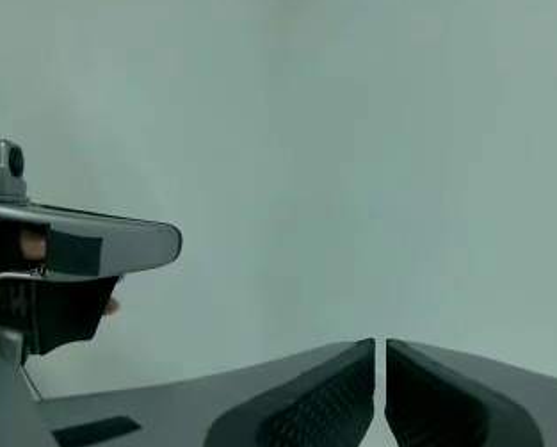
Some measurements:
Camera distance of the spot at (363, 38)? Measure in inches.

24.7

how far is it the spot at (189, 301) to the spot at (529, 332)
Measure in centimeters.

83.8

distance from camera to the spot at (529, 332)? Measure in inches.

15.0

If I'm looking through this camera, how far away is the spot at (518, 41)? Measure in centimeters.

35.6

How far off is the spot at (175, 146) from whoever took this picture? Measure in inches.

26.5

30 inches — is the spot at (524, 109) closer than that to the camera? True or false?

True

